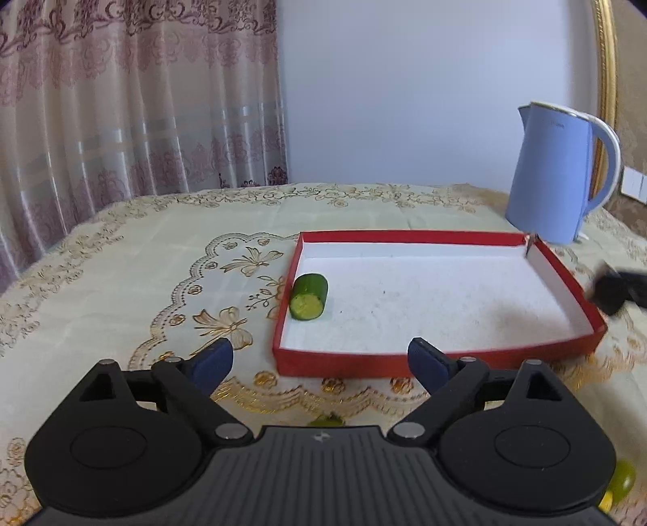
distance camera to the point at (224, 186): 45.6 in
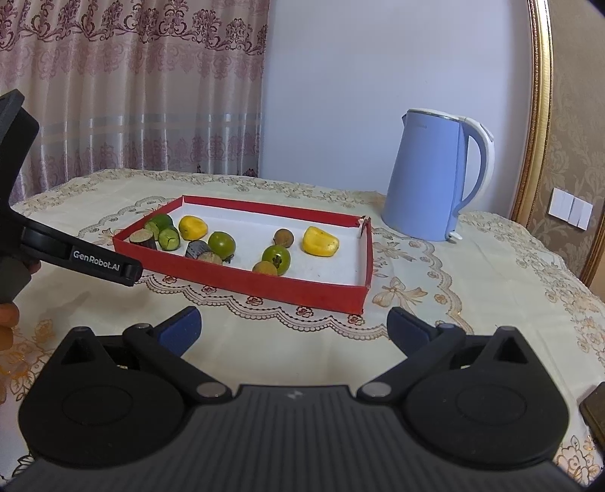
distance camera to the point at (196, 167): 48.8 in
